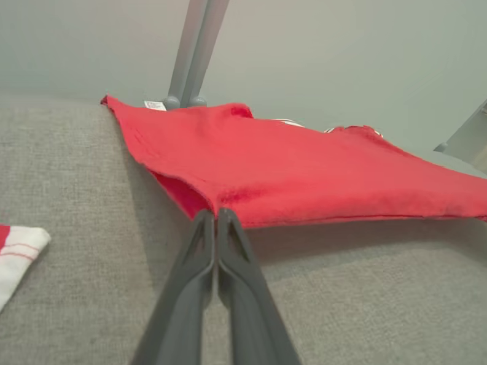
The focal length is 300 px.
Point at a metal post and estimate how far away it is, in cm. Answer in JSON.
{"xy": [197, 46], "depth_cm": 57.0}
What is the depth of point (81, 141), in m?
0.228
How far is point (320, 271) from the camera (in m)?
0.198
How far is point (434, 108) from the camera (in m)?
0.892
